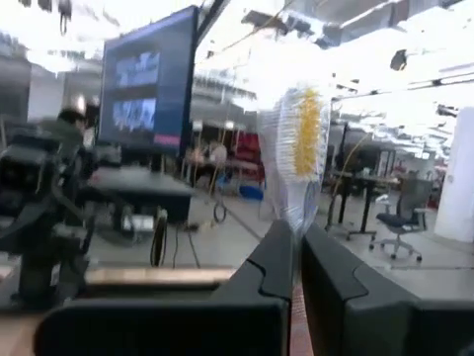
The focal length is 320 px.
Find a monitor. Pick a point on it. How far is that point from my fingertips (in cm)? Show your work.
Where the fingertips would meet: pixel (296, 233), depth ~ 10.9 cm
Monitor: pixel (149, 55), depth ~ 103.0 cm
Forward = object depth - fingertip depth = 103.0 - 10.9 = 92.1 cm
Right of the fingertips ~ -38.4 cm
Down from the fingertips ~ -41.6 cm
Distance = sqrt(forward**2 + right**2 + down**2) = sqrt(92.1**2 + (-38.4)**2 + (-41.6)**2) = 108.1 cm
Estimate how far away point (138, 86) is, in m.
1.088
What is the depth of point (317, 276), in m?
0.075
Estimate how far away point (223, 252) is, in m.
3.446
